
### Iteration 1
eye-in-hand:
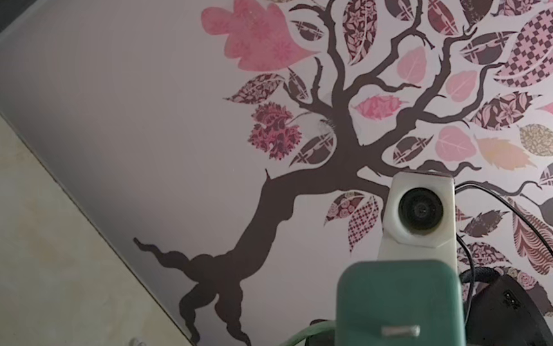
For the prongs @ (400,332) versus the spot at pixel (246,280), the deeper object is the spot at pixel (246,280).
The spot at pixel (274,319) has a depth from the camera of 74.8 centimeters.
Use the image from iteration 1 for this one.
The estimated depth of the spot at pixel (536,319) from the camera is 23.8 centimeters.

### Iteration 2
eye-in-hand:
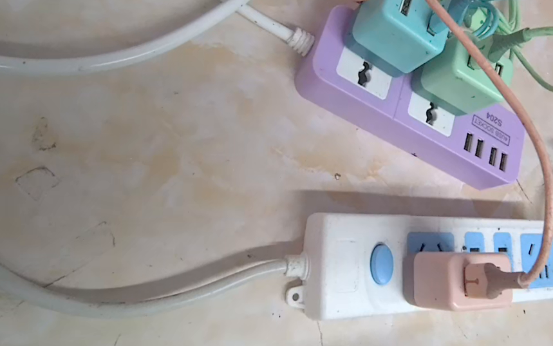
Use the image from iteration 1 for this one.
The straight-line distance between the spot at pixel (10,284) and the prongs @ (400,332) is 56.4 centimeters.
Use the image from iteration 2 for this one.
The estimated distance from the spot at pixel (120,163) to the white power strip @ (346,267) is 12.1 centimeters.
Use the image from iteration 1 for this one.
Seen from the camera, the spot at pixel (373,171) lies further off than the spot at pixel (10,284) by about 12.7 centimeters.
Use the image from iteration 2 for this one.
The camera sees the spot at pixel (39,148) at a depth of 23.2 centimeters.
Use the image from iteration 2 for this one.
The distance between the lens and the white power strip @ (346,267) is 22.6 centimeters.
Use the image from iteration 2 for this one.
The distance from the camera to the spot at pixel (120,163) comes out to 23.9 centimeters.
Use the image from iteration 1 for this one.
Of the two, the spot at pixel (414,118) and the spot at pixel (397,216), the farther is the spot at pixel (414,118).
